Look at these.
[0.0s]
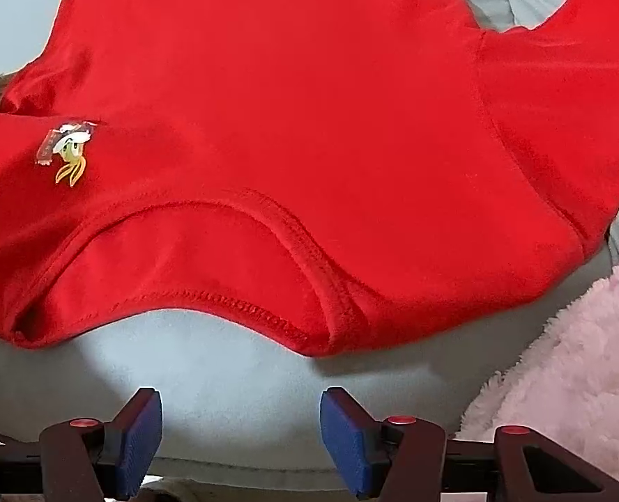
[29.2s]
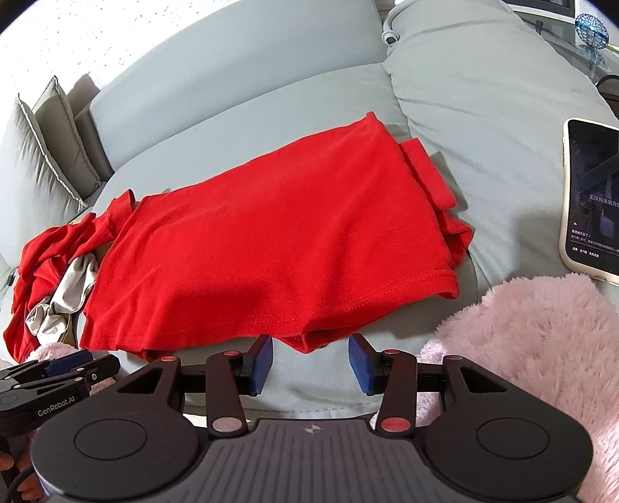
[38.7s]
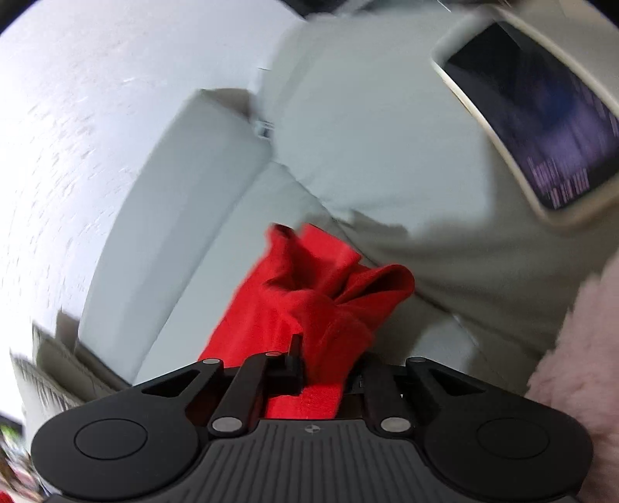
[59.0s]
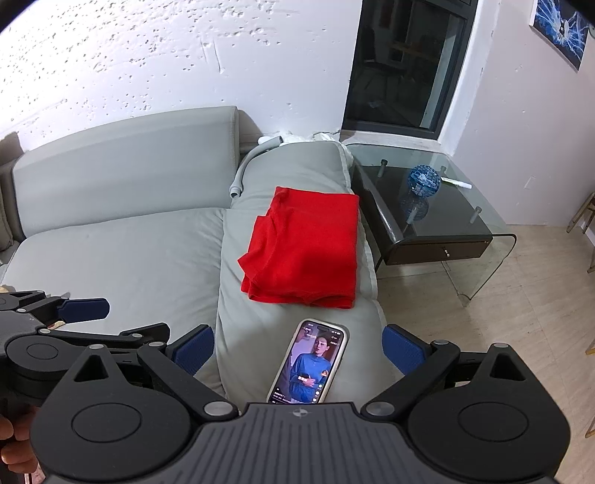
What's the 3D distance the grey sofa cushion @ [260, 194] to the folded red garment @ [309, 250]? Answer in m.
0.187

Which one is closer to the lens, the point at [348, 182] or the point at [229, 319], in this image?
point at [229, 319]

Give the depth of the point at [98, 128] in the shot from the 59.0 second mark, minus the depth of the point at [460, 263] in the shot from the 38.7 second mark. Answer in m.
0.408

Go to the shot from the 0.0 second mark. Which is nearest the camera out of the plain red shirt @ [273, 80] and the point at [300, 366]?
point at [300, 366]

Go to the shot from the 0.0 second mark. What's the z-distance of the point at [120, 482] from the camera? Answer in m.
0.082

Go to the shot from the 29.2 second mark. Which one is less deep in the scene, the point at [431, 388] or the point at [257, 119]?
point at [431, 388]

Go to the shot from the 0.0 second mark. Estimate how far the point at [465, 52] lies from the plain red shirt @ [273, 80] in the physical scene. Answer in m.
0.115

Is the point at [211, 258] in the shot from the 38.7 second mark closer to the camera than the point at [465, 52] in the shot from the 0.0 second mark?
No

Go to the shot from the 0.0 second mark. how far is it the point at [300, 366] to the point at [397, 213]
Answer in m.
0.081

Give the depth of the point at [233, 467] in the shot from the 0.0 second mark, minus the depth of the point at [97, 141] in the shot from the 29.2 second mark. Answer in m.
-0.426

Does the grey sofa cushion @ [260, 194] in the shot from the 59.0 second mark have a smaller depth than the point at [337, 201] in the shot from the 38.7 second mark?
No

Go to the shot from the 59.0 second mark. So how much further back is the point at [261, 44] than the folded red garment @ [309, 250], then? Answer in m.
0.127

